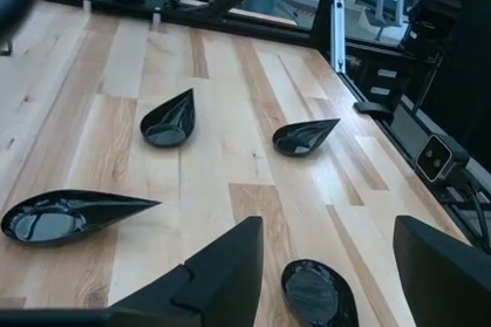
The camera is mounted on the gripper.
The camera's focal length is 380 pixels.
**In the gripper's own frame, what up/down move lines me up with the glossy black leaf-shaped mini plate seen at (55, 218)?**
63 millimeters down.

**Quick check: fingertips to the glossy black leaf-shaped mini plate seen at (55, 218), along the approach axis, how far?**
132 millimeters.

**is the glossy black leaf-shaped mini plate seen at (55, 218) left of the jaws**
Yes.

